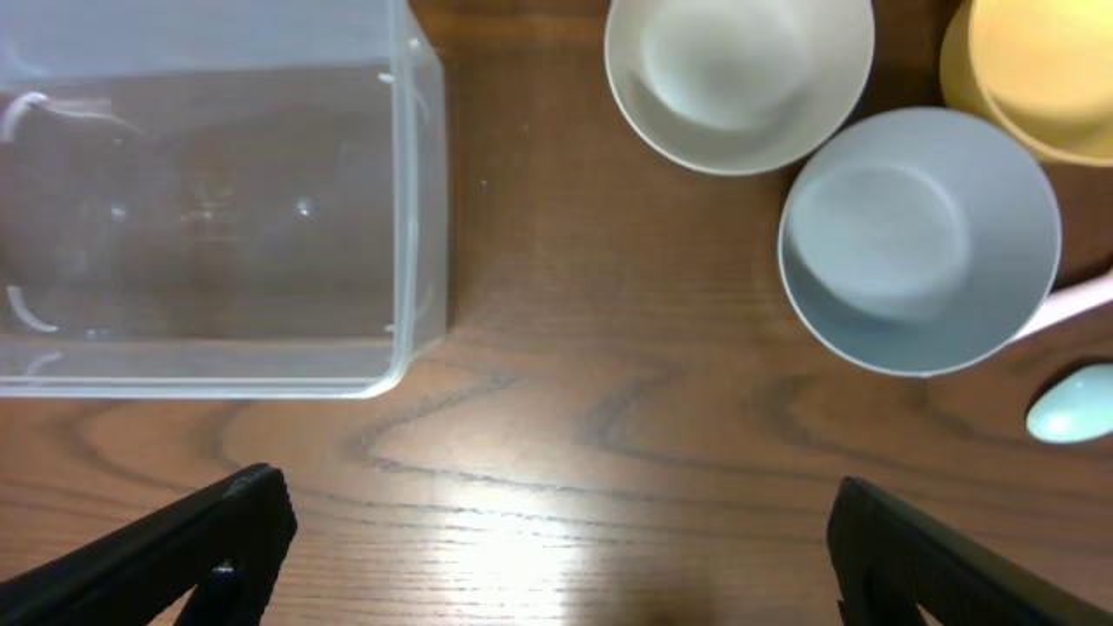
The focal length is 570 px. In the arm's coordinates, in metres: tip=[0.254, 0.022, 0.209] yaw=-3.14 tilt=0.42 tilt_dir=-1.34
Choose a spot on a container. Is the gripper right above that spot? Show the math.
Container: pixel (226, 181)
Going straight down, the gripper lands at: (592, 365)
Gap right in the image ≈ -0.215 m
Gap up in the image ≈ 0.103 m
Image right, in the arm's axes = (cos(yaw), sin(yaw)) = (cos(-3.14), sin(-3.14)) = (-1.000, -0.002)
Image up, in the arm's axes = (-sin(yaw), cos(yaw)) = (0.002, -1.000)
Move = gap right × image right + gap up × image up = -0.215 × (-1.000, -0.002) + 0.103 × (0.002, -1.000) = (0.215, -0.103) m
New position = tip + move = (0.254, 0.022) + (0.215, -0.103) = (0.469, -0.081) m
Length of the move = √(0.215² + (-0.103)²) = 0.238 m
Lined up (within 0.02 m)? 0.238 ≥ 0.02, so no
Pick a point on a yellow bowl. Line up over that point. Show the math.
Yellow bowl: pixel (1026, 63)
Going straight down, the gripper lands at: (592, 365)
Gap right in the image ≈ 0.218 m
Gap up in the image ≈ 0.158 m
Image right, in the arm's axes = (cos(yaw), sin(yaw)) = (cos(-3.14), sin(-3.14)) = (-1.000, -0.002)
Image up, in the arm's axes = (-sin(yaw), cos(yaw)) = (0.002, -1.000)
Move = gap right × image right + gap up × image up = 0.218 × (-1.000, -0.002) + 0.158 × (0.002, -1.000) = (-0.218, -0.158) m
New position = tip + move = (0.254, 0.022) + (-0.218, -0.158) = (0.036, -0.136) m
Length of the move = √((-0.218)² + (-0.158)²) = 0.269 m
Lined up before the move (within 0.02 m)? 0.269 ≥ 0.02, so no
